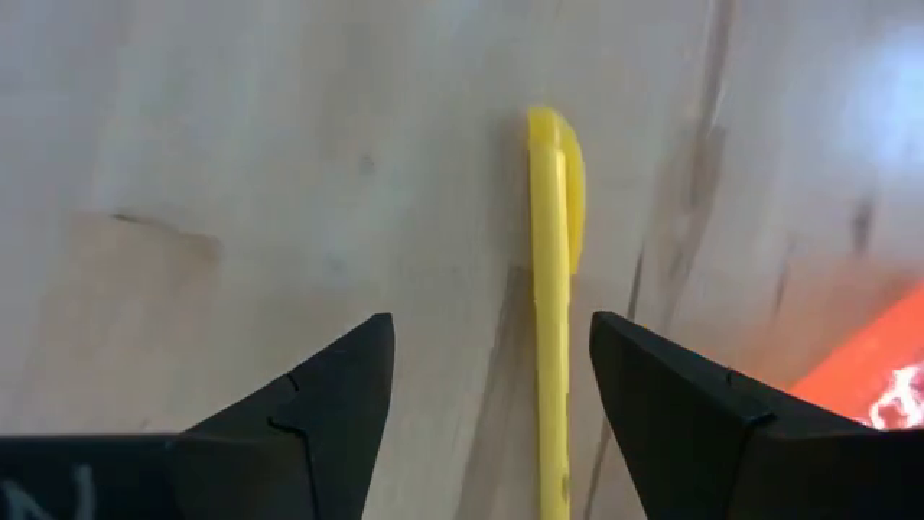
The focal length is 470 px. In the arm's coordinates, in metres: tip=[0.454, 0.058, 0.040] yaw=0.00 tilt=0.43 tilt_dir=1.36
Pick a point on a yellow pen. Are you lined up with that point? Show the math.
Yellow pen: pixel (550, 275)
Spot straight below the gripper: (482, 326)
Offset right in the image ≈ 0.020 m
Offset up in the image ≈ 0.016 m
Image right, in the arm's axes = (cos(yaw), sin(yaw)) = (cos(0.00), sin(0.00)) = (1.000, 0.000)
Image up, in the arm's axes = (-sin(yaw), cos(yaw)) = (0.000, 1.000)
Move = offset right × image right + offset up × image up = 0.020 × (1.000, 0.000) + 0.016 × (0.000, 1.000) = (0.020, 0.016) m
New position = tip + move = (0.454, 0.058) + (0.020, 0.016) = (0.474, 0.074) m
Length of the move = √(0.020² + 0.016²) = 0.026 m
Lined up (within 0.02 m)? 0.026 ≥ 0.02, so no
